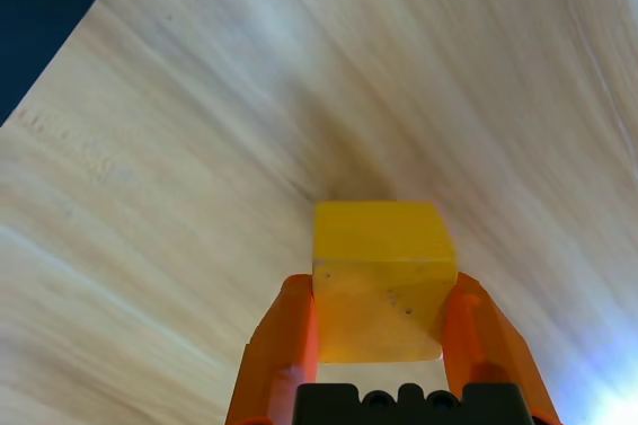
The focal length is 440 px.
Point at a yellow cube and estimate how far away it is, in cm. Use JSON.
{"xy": [384, 258], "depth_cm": 12.3}
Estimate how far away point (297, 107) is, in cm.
14.5
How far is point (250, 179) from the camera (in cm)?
16.0
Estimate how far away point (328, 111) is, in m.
0.15
